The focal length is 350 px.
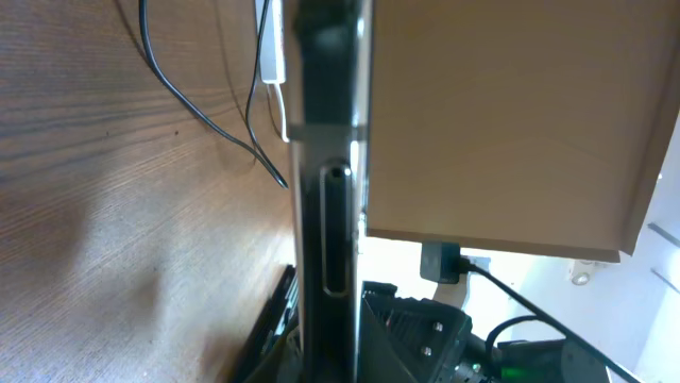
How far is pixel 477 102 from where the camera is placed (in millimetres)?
771

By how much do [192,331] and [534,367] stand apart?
12.30 inches

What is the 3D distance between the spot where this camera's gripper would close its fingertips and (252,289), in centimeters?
42.2

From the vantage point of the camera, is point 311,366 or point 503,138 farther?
point 503,138

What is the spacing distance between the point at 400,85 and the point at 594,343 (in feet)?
9.537

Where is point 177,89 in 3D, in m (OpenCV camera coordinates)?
(-0.140, -0.088, 0.296)

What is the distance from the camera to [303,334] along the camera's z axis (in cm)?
6.7

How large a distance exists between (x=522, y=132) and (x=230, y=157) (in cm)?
66.5

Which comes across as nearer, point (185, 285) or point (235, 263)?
point (185, 285)

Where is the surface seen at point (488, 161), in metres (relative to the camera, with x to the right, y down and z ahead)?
(0.348, -0.074, 0.812)

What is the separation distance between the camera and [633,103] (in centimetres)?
72.1

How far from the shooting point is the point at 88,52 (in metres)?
0.207

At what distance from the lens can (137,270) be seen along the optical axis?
256 mm

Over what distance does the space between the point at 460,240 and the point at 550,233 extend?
0.709 feet

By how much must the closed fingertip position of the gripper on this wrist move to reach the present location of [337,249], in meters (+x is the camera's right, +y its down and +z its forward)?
(0.000, -0.023, -0.033)

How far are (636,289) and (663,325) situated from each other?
0.296 m

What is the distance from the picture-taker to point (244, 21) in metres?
0.421

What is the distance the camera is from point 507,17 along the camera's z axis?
0.709m

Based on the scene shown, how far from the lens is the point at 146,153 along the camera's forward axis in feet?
0.851

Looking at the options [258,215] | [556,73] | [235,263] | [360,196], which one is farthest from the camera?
[556,73]

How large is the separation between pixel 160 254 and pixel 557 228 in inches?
34.66

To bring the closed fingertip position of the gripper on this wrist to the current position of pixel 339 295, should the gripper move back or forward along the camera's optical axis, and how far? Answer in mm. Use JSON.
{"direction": "back", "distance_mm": 30}

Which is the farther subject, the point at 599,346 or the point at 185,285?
the point at 599,346

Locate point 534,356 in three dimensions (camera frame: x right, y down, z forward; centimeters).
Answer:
(16.6, 14.0, 29.1)

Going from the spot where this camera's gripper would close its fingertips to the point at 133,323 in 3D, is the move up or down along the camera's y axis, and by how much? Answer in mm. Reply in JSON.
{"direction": "down", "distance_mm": 64}

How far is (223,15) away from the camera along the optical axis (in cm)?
37.0

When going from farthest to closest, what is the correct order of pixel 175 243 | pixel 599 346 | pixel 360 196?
pixel 599 346, pixel 175 243, pixel 360 196
